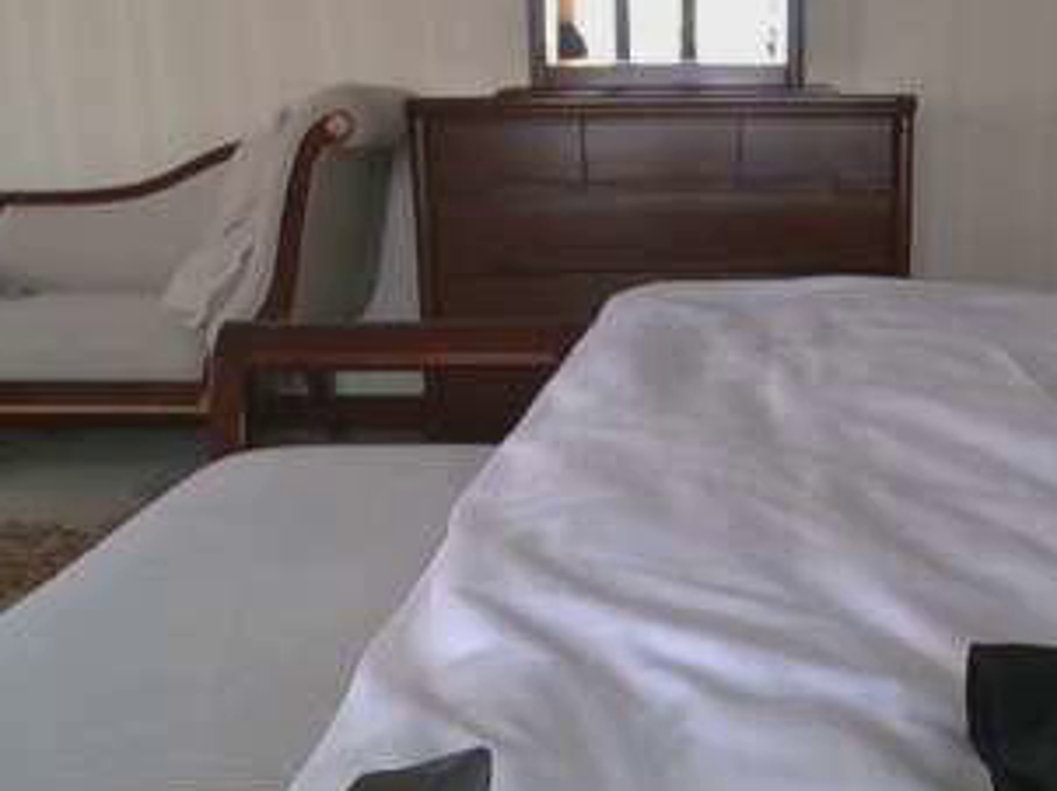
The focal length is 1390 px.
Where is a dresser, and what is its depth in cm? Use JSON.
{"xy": [561, 197], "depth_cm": 319.7}
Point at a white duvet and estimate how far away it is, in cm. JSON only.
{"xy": [701, 607], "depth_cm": 65.7}
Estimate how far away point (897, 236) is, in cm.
321.2
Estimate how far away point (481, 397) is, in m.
3.269
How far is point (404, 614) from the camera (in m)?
0.705
